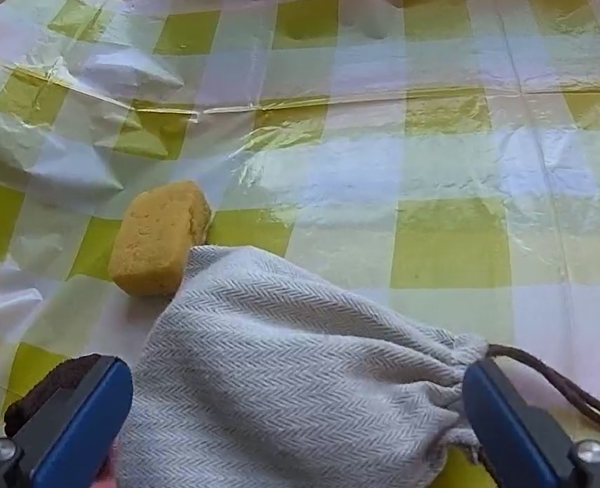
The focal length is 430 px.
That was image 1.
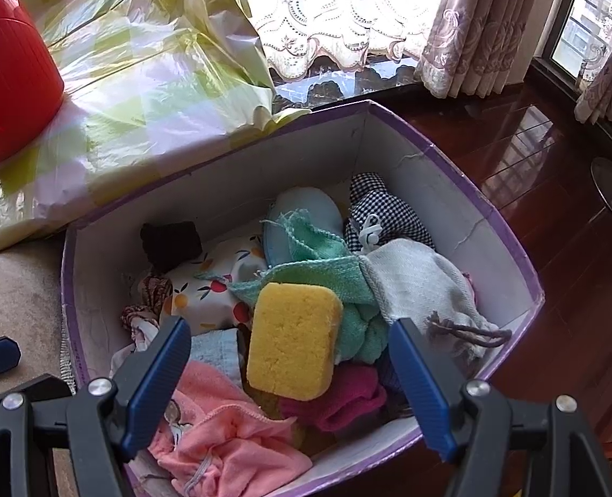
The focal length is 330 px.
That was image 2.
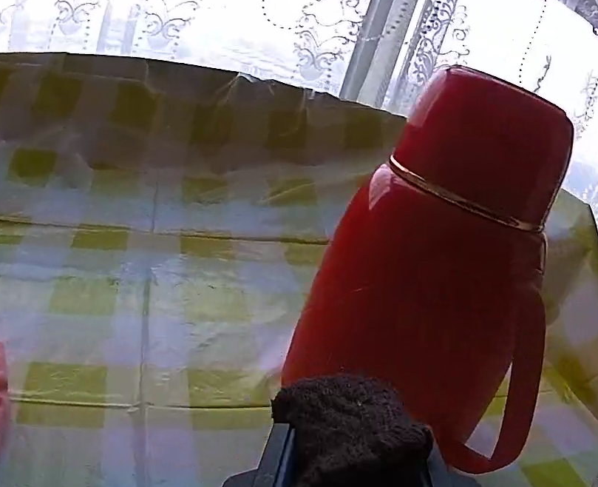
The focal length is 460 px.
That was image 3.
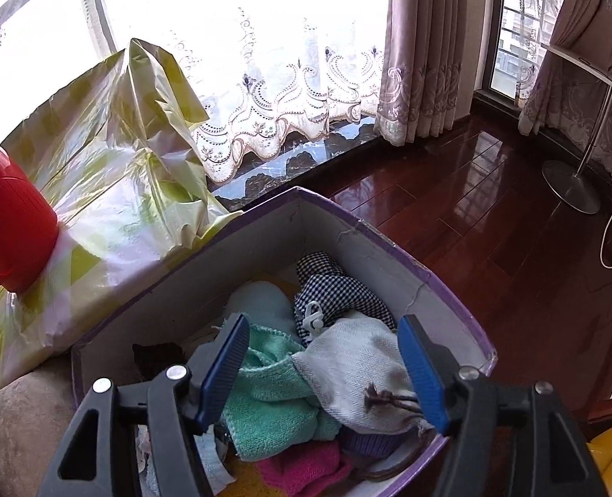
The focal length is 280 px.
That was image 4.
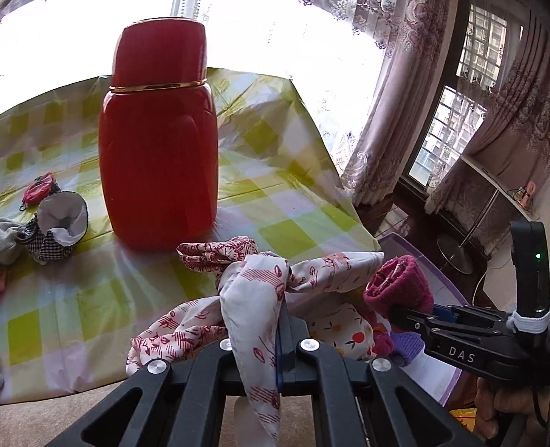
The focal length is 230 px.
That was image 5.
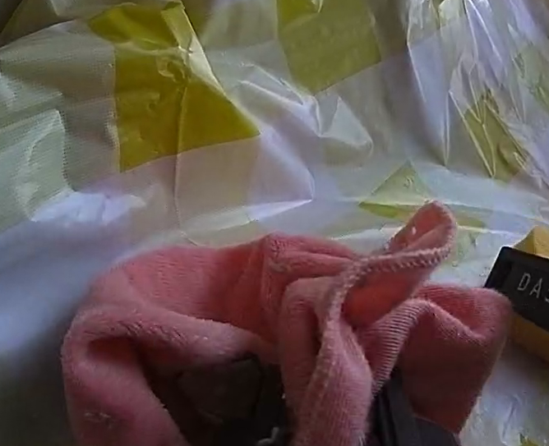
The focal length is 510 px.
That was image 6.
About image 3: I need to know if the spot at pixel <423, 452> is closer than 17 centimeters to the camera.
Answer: Yes
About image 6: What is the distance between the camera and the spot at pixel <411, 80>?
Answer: Approximately 25.2 centimeters
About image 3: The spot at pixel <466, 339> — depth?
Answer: Approximately 20.4 centimeters
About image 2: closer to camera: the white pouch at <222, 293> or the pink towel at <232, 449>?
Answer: The pink towel
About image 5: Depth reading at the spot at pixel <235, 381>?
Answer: Approximately 6.4 centimeters
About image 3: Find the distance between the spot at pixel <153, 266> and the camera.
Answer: Approximately 40.7 centimeters
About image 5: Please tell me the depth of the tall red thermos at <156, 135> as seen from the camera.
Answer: Approximately 15.4 centimeters
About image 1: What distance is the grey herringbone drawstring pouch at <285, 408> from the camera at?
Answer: Approximately 11.5 centimeters
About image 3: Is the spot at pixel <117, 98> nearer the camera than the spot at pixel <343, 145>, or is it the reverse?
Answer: The spot at pixel <117, 98>
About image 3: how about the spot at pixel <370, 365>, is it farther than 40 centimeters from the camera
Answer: No
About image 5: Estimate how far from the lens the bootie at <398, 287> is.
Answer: Approximately 17.1 centimeters
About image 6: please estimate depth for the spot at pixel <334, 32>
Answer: Approximately 21.8 centimeters
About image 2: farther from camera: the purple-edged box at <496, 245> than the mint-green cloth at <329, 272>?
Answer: Yes
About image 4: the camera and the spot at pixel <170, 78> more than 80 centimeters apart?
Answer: No
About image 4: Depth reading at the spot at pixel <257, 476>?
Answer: Approximately 17.8 centimeters
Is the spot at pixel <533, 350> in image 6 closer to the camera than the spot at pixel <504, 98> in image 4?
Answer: Yes
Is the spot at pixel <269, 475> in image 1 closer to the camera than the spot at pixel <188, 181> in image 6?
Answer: Yes
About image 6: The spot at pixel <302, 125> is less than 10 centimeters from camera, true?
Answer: No
